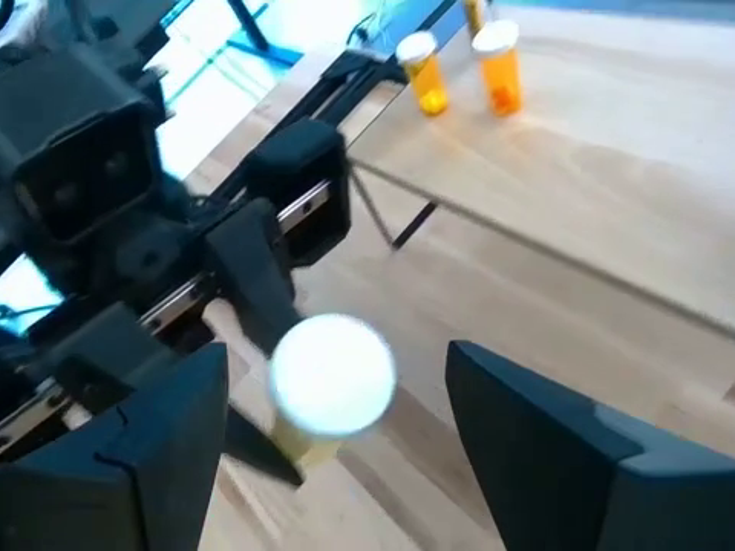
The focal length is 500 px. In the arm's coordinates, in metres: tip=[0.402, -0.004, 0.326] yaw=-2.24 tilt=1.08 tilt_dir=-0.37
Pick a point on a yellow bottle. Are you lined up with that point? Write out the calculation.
Yellow bottle: at (418, 46)
Spot straight below the gripper: (345, 360)
Error right in the picture ≈ 0.024 m
Error up in the picture ≈ 0.301 m
Picture right, in the arm's axes = (cos(yaw), sin(yaw)) = (cos(-2.24), sin(-2.24)) = (-0.620, -0.784)
Picture up, in the arm's axes = (-sin(yaw), cos(yaw)) = (0.784, -0.620)
Move = error right × picture right + error up × picture up = 0.024 × (-0.620, -0.784) + 0.301 × (0.784, -0.620) = (0.221, -0.205) m
Goal = tip + move = (0.402, -0.004) + (0.221, -0.205) = (0.623, -0.209) m
Length of the move = √(0.221² + (-0.205)²) = 0.301 m
Lined up (within 0.02 m)? 0.301 ≥ 0.02, so no
